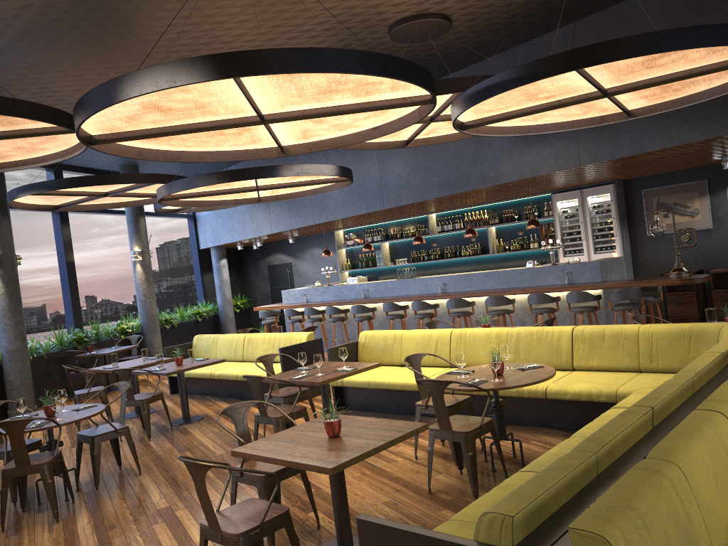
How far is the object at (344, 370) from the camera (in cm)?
643.9
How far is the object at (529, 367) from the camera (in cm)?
539.5
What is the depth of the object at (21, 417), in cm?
603.4
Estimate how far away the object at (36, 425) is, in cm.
557.8
